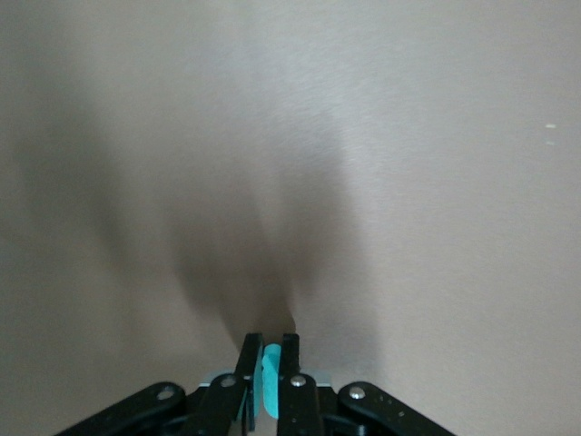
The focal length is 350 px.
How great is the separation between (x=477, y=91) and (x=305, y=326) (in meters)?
0.124

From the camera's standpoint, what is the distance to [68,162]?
14.5cm

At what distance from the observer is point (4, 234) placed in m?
0.149

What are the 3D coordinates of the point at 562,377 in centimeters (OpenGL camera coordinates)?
(12.7, -7.3, -16.5)

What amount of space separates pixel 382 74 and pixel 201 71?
0.241ft

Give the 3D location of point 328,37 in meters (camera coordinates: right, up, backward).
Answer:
(0.014, 0.074, -0.140)

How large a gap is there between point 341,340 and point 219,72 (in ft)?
0.417

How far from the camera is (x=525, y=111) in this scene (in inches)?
5.74

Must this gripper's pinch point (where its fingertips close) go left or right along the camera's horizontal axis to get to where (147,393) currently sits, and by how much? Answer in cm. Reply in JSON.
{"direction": "left", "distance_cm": 3.5}

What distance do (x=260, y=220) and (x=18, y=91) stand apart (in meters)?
0.110

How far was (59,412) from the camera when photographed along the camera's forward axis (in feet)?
0.535

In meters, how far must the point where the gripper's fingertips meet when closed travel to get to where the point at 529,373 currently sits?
0.122

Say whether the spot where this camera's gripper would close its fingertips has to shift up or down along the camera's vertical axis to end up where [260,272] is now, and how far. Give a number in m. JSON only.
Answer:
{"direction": "up", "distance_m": 0.040}

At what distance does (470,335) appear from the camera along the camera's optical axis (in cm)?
16.1

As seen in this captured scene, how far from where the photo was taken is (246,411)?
123 millimetres

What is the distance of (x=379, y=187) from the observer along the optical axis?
5.90 inches

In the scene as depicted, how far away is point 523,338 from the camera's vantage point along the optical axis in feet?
0.531

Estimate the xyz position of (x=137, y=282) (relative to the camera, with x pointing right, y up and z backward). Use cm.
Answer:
(-6.8, -2.7, -15.4)

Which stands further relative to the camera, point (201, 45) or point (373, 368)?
point (373, 368)

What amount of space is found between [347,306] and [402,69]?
10.3 cm

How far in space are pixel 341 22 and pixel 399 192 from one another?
0.238ft

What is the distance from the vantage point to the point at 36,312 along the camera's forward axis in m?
0.155

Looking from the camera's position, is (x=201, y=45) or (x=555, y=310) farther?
(x=555, y=310)

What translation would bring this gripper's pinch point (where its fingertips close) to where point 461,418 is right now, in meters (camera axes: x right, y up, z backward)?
(0.091, -0.032, -0.004)
